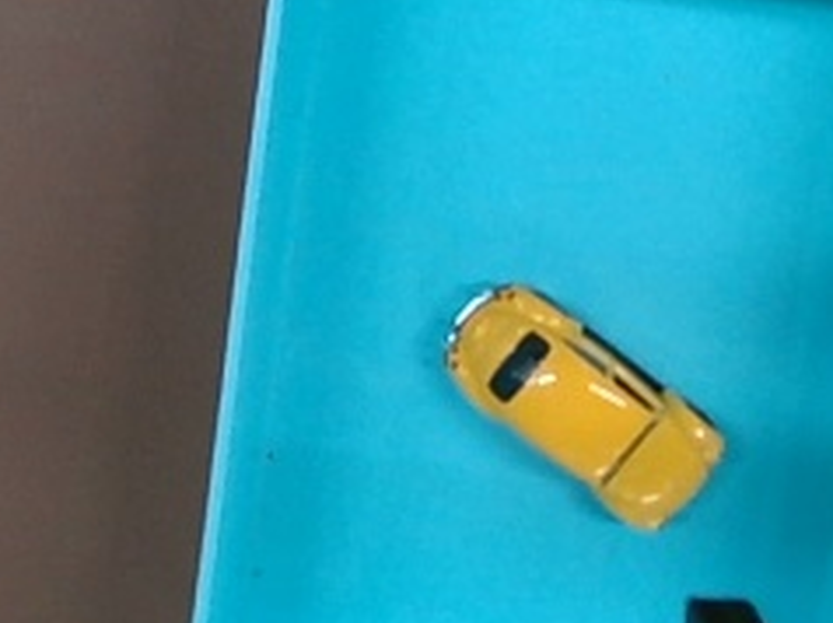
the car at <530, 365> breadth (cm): 4.3
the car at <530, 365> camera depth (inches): 18.4
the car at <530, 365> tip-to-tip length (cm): 10.4
